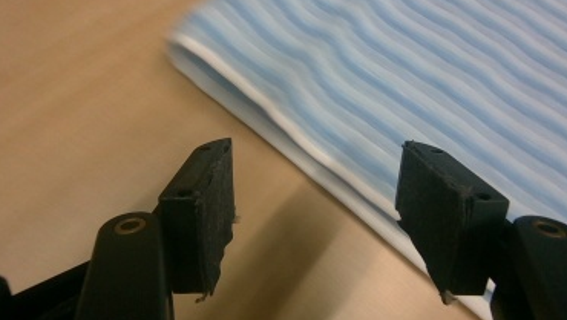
Q: closer one? pixel (477, 282) / pixel (337, 274)
Answer in JSON.
A: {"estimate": "pixel (477, 282)"}
Q: Need the closer of pixel (55, 141) and pixel (393, 55) to the camera. Answer in JSON.
A: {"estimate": "pixel (55, 141)"}
Q: Distance between pixel (273, 74) and pixel (477, 282) please
Measure in cm. Answer in JSON.
A: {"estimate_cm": 12.1}
Q: Please report the distance between the lens and pixel (419, 124). Measure in cm. Answer in JSON.
A: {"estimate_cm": 16.0}
Q: Depth of pixel (543, 175) from the viewer in cm? Answer in JSON.
A: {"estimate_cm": 15.9}
